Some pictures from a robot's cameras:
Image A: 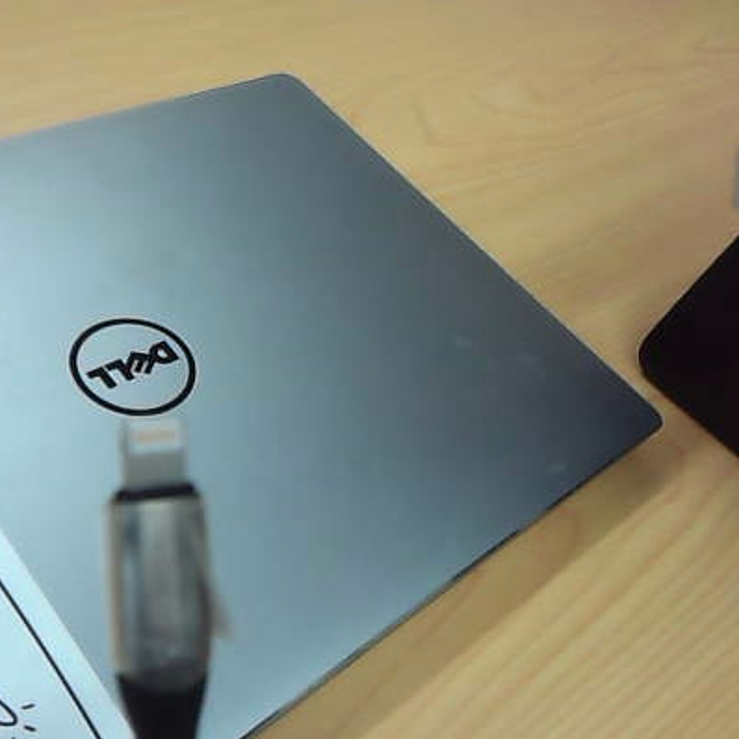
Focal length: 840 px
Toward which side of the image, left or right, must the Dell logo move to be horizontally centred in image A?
right
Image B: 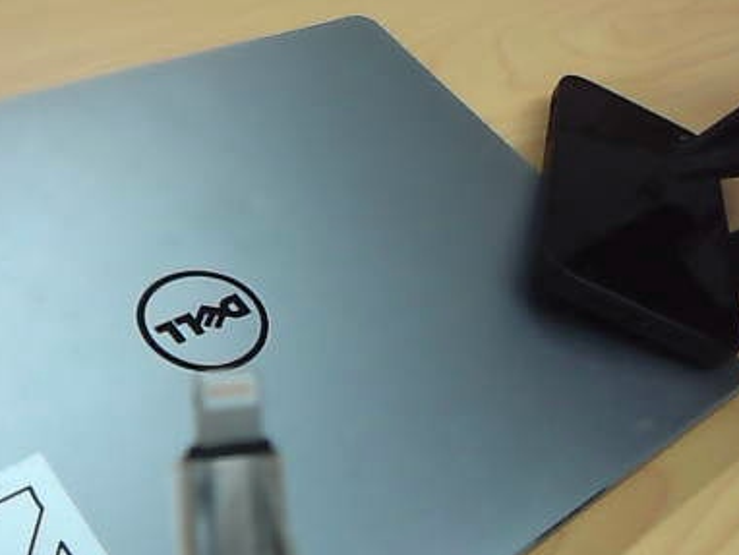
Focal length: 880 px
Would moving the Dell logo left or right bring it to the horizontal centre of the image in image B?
right
